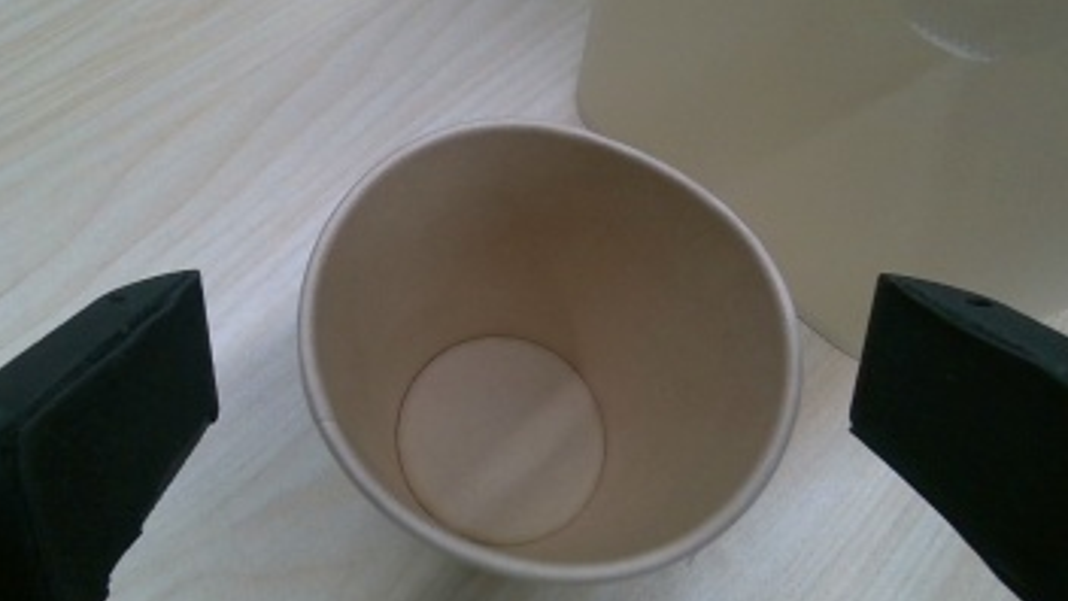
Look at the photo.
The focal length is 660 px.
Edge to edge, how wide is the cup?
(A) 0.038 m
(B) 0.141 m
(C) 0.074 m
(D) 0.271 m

(C) 0.074 m

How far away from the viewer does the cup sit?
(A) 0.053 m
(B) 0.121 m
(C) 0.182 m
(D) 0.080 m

(C) 0.182 m

